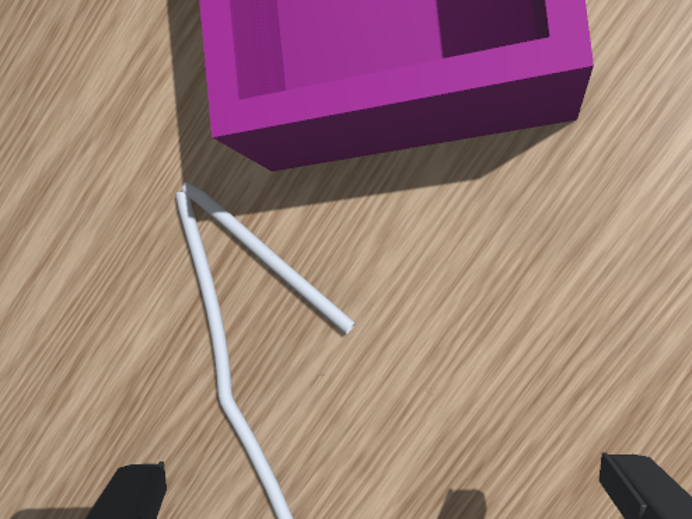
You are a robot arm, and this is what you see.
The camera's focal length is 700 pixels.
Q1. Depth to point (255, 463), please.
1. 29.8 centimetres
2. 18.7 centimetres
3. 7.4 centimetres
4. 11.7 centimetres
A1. 2.

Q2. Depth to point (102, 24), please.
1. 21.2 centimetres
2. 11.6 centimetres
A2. 1.

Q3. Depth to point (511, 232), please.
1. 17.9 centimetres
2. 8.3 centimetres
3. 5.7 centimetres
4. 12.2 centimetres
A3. 1.

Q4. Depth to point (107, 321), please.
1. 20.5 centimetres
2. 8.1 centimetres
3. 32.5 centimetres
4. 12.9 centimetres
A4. 1.

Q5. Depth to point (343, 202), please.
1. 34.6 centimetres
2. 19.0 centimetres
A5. 2.

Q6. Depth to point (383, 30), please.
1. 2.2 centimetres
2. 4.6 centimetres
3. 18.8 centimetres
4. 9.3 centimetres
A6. 3.

